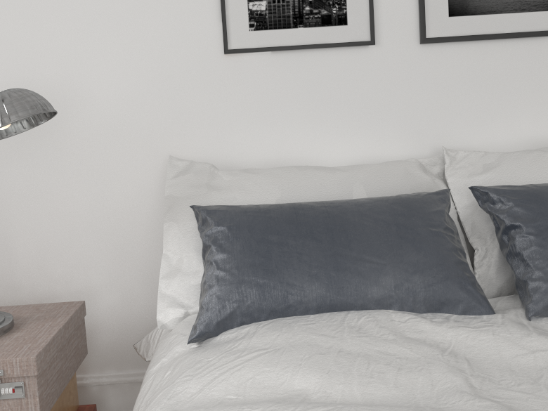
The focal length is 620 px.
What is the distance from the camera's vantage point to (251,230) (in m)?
1.77

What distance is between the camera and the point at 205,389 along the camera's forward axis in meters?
1.42

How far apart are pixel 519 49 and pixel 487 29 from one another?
14cm

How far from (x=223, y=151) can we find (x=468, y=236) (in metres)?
0.90

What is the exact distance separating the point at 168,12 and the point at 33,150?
700 mm

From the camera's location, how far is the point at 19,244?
7.46 feet

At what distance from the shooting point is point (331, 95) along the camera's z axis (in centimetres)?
226

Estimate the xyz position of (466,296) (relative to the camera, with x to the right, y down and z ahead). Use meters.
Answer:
(0.51, 0.24, 1.67)

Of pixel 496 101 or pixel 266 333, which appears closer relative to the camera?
pixel 266 333

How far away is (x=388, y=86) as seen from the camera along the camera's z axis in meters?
2.27

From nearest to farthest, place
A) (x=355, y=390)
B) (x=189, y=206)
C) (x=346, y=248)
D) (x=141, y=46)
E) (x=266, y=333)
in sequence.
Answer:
1. (x=355, y=390)
2. (x=266, y=333)
3. (x=346, y=248)
4. (x=189, y=206)
5. (x=141, y=46)

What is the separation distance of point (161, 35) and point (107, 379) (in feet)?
4.23

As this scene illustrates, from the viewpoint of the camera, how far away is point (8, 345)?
170 centimetres

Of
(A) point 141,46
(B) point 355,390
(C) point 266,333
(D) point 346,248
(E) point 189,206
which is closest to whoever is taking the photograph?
(B) point 355,390

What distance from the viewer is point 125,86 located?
222 cm

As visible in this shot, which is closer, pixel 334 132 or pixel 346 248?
pixel 346 248

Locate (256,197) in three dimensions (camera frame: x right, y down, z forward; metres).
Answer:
(-0.06, -0.03, 1.98)

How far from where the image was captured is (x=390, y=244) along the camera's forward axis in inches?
67.9

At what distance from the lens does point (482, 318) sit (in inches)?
64.7

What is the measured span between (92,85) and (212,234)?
0.81 metres

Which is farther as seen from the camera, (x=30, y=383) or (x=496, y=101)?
(x=496, y=101)

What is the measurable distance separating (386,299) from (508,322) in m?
0.31

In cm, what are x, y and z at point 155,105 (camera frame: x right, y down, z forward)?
(-43, -36, 224)
